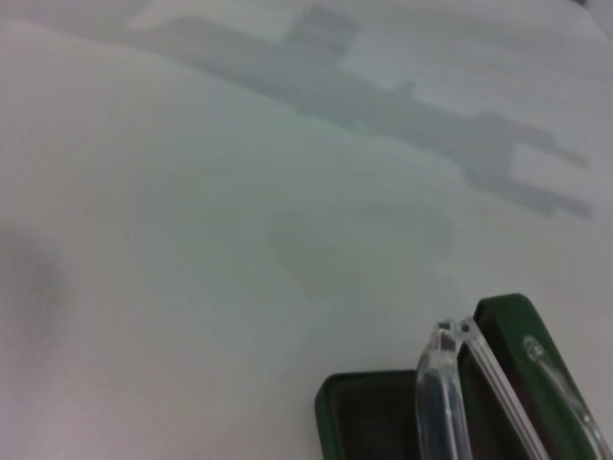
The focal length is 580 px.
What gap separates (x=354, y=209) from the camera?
13.53 inches

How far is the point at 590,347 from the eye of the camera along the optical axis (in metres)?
0.318

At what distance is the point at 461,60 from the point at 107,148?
302mm

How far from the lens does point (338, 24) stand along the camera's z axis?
472mm

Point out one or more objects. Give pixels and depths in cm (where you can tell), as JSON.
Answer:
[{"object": "glasses", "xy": [438, 388]}, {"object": "green lid", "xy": [522, 356], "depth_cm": 20.0}, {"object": "case", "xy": [359, 415], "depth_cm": 23.8}]

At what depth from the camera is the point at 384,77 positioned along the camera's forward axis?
1.445 feet

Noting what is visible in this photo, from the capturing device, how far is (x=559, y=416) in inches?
7.35

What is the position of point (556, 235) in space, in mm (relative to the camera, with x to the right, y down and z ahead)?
(155, 2, 371)

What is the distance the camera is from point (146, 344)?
0.258m

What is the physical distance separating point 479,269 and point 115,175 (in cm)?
21.0

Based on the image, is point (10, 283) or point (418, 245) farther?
point (418, 245)

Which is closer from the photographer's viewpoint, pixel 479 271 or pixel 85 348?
pixel 85 348

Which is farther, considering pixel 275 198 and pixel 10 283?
pixel 275 198

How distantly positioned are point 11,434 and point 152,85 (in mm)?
225

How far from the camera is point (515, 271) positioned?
34.1 centimetres

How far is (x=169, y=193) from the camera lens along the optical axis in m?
0.318

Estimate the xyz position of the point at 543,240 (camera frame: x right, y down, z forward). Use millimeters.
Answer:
(144, 5, 365)
